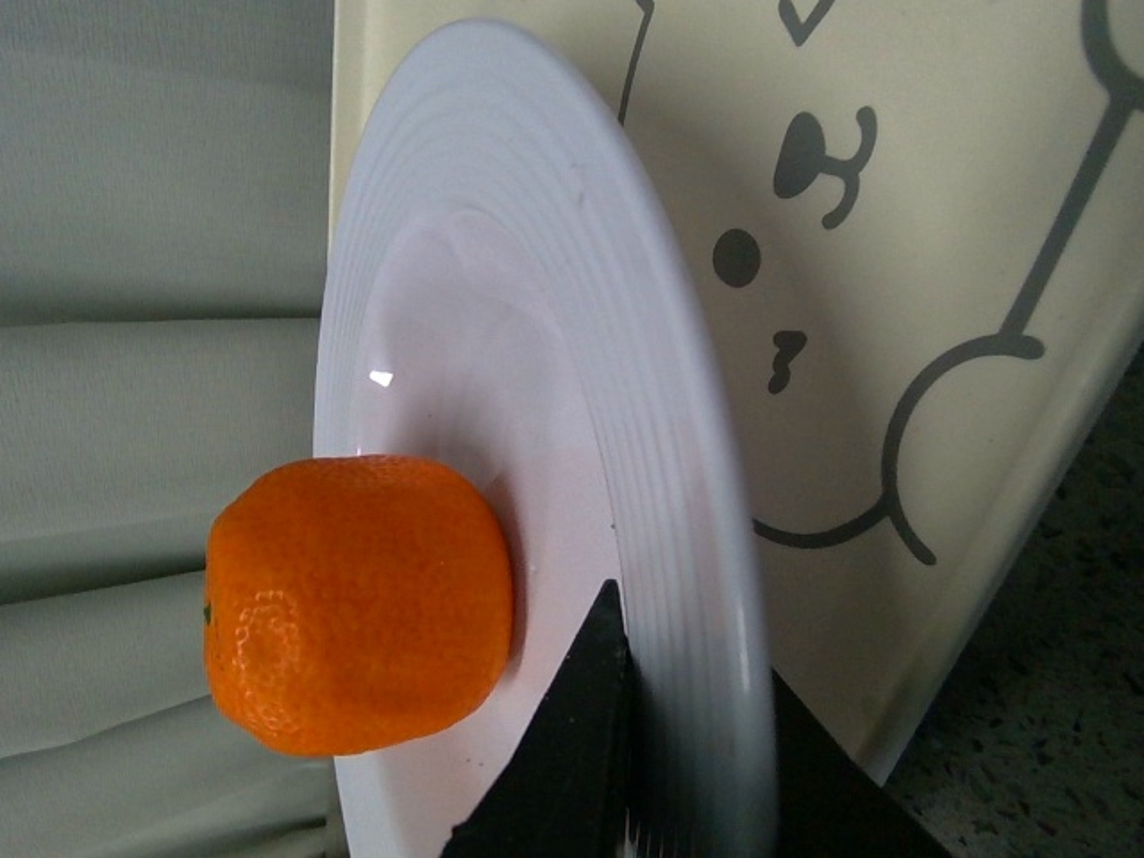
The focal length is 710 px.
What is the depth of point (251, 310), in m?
0.323
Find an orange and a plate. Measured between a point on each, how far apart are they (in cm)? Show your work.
Orange: pixel (360, 608), depth ≈ 13.8 cm
Plate: pixel (513, 335), depth ≈ 15.1 cm
Gap across the image ≈ 6.2 cm
Depth gap = 15.1 - 13.8 = 1.3 cm
Distance = √(gap across the image² + depth gap²) = √(6.2² + 1.3²) = 6.3 cm
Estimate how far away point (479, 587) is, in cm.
15.4
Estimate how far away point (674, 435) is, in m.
0.070
